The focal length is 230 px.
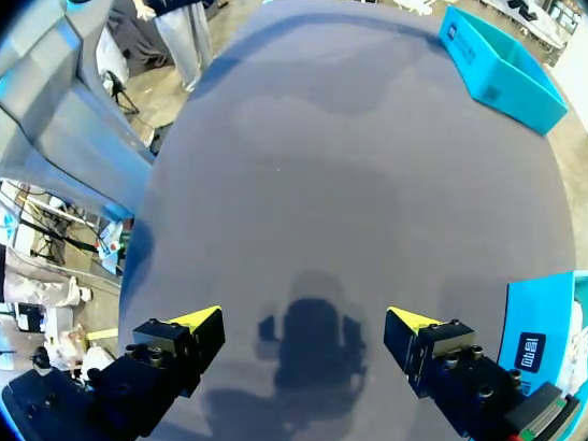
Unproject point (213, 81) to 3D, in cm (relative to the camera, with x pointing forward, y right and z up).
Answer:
(42.3, -18.7, 31.8)

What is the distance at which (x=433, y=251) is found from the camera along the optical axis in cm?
26.5

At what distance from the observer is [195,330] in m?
0.079

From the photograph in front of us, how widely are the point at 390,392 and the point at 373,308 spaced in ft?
0.415

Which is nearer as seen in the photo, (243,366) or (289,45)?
(243,366)

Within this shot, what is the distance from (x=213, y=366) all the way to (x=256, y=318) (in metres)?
0.100

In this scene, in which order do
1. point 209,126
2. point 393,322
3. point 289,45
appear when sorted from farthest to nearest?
point 289,45 → point 209,126 → point 393,322

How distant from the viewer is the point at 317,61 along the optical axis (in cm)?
40.6

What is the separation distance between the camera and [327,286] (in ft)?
0.886

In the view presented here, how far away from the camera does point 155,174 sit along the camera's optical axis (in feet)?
1.172

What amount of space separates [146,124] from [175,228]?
181.8 centimetres

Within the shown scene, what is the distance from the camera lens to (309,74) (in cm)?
39.2

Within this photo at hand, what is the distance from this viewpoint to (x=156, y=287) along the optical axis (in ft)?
0.961

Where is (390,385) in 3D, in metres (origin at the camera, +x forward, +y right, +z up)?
(0.218, 0.124, -0.216)

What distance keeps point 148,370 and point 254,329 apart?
0.233 m

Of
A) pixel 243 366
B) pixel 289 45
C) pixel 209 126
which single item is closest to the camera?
pixel 243 366

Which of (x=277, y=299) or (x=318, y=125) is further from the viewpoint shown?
(x=318, y=125)

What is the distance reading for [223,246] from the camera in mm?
301

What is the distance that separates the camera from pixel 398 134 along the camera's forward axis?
12.83 inches

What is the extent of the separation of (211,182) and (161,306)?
207 mm

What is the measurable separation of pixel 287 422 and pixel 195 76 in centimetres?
200.5

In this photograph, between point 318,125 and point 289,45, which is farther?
point 289,45

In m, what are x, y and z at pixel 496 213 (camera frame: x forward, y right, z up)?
(0.266, 0.336, 0.016)
